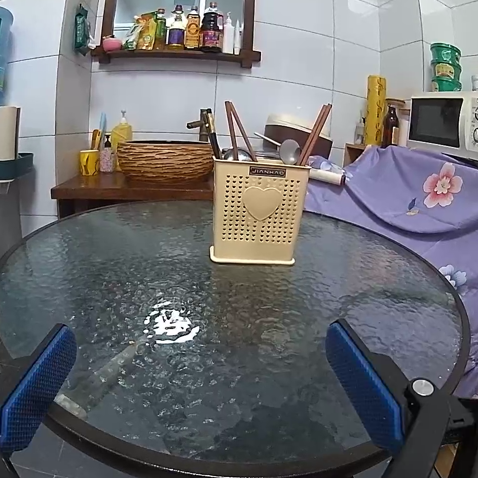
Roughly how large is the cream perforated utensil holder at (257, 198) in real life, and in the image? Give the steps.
Physical size ≈ 15.8 cm
Opposite edges: (257, 264), (262, 161)
Size in pixels = √((262 − 257)² + (264 − 161)²) = 103 px
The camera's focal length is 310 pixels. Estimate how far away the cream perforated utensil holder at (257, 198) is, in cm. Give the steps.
Distance = focal length × physical size ÷ size in pixels = 310 × 15.8 ÷ 103 = 47.6 cm
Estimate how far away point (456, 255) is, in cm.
63.4
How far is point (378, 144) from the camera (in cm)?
125.2
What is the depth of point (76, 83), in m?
1.111
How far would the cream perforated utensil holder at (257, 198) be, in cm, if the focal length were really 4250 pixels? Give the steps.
Distance = focal length × physical size ÷ size in pixels = 4250 × 15.8 ÷ 103 = 651.9 cm
